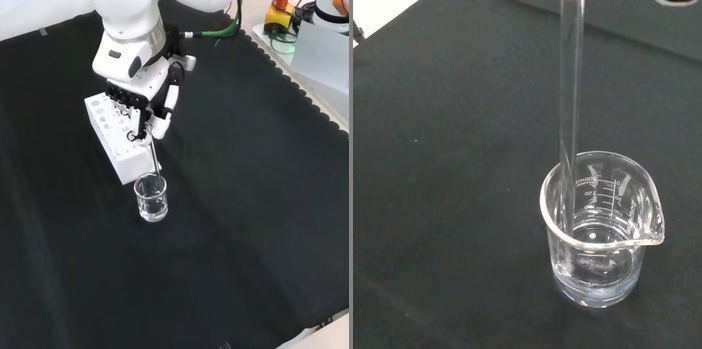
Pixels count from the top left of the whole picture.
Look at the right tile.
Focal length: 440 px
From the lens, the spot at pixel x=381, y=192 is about 394 mm away.
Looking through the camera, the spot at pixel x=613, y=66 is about 467 mm away.
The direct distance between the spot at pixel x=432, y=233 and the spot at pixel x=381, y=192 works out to 65 mm.
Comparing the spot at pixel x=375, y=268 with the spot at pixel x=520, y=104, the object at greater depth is the spot at pixel x=520, y=104.
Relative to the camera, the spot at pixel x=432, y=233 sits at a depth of 365 mm.
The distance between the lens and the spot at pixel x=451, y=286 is 336 mm.
